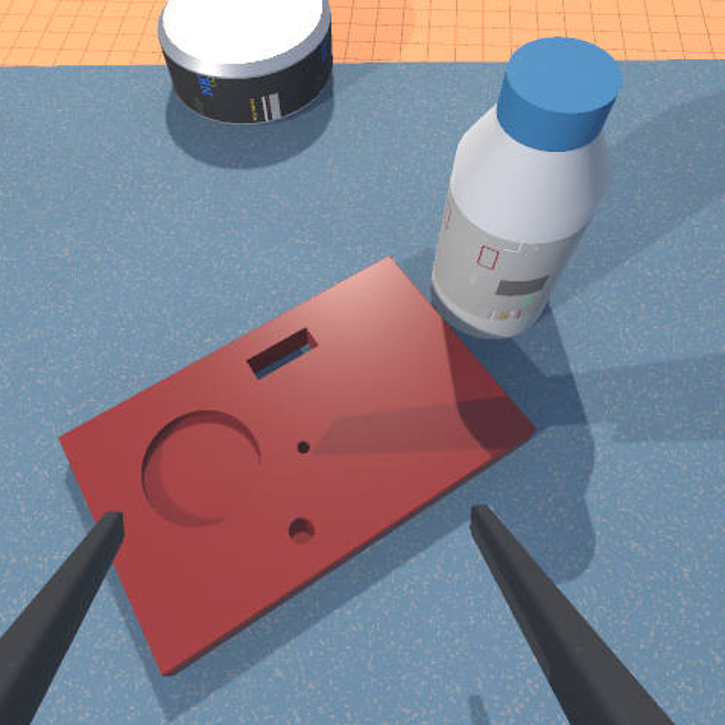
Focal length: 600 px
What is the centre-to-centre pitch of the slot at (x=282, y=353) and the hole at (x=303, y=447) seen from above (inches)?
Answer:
1.5 inches
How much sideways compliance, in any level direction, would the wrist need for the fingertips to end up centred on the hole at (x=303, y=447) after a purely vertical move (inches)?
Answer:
1.3 inches
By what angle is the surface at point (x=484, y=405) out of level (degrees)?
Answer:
0 deg
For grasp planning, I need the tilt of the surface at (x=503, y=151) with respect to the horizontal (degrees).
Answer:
62 deg
